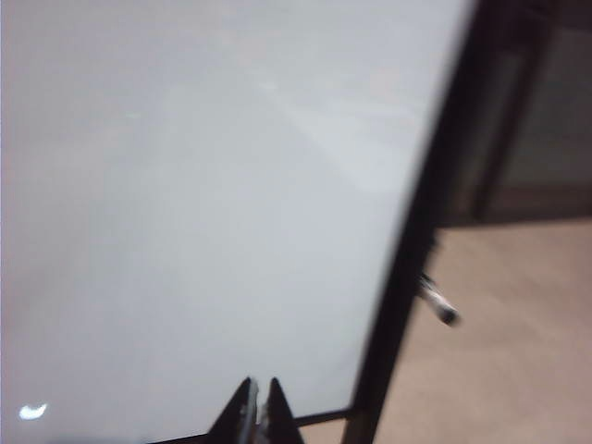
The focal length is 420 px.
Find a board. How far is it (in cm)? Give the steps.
Position in the image: (203, 203)
Edge pixels: (6, 222), (401, 222)
Apparent span = 401 - 6 = 395 px
Physical span ≈ 30.9 cm
Depth = focal length * physical span / apparent span = 420 * 30.9 / 395 = 32.9 cm
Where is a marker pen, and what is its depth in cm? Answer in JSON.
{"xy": [440, 306], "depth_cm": 40.1}
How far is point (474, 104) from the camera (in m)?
0.32
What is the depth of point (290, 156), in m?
0.33
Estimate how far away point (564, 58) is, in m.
2.04
